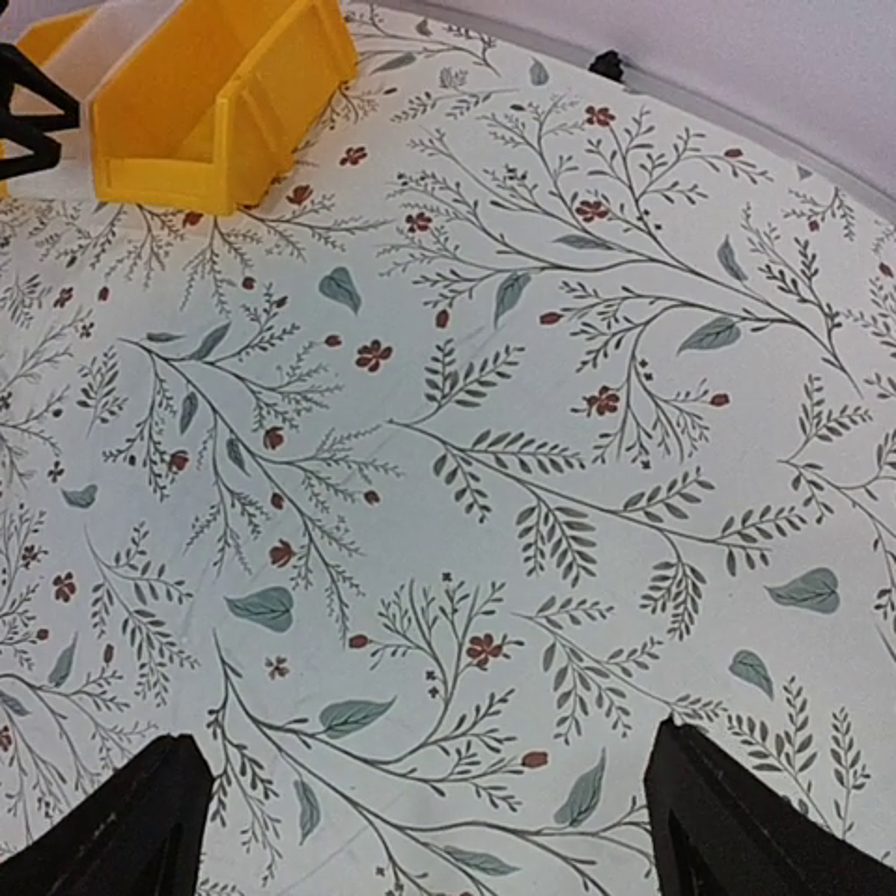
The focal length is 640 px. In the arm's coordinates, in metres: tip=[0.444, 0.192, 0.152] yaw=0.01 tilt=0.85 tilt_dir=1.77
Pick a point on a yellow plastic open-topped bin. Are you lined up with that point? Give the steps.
Yellow plastic open-topped bin: at (239, 129)
Where the gripper would land if lowered vertically: (505, 723)
Gap right in the image ≈ -0.112 m
Gap up in the image ≈ 0.284 m
Image right, in the arm's axes = (cos(yaw), sin(yaw)) = (cos(0.01), sin(0.01)) = (1.000, 0.010)
Image up, in the arm's axes = (-sin(yaw), cos(yaw)) = (-0.010, 1.000)
Move = gap right * image right + gap up * image up = -0.112 * (1.000, 0.010) + 0.284 * (-0.010, 1.000) = (-0.115, 0.283) m
Goal = tip + move = (0.444, 0.192) + (-0.115, 0.283) = (0.329, 0.475) m
Distance to move = sqrt((-0.115)^2 + 0.283^2) = 0.305 m
Lined up (within 0.02 m)? 0.305 >= 0.02, so no
